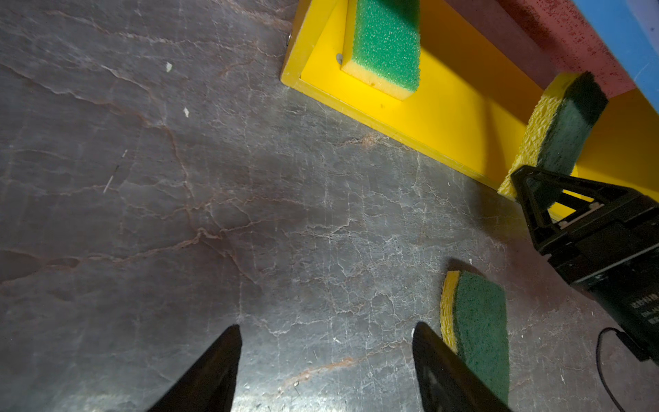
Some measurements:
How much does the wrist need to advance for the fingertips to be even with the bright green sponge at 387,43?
170 millimeters.
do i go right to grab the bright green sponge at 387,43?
Yep.
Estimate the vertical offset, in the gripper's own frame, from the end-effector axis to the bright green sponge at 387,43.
Up 113 millimeters.
